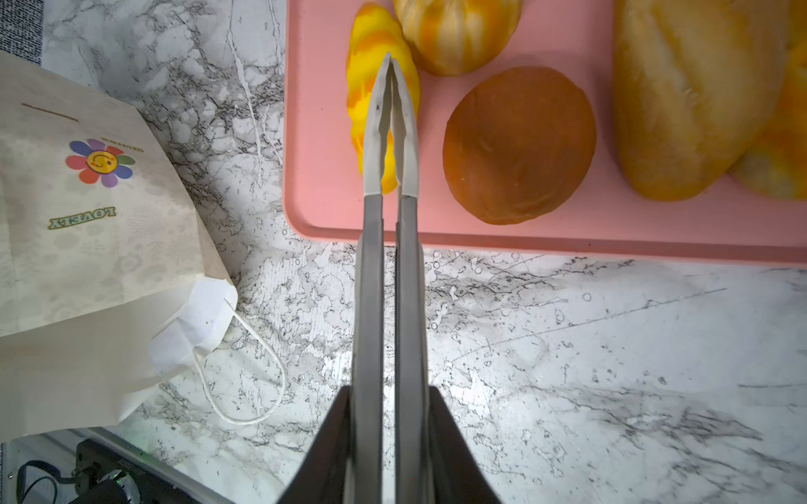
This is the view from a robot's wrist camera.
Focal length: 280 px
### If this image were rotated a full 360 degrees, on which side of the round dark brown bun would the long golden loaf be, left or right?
right

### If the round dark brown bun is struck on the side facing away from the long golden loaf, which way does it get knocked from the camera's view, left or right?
right

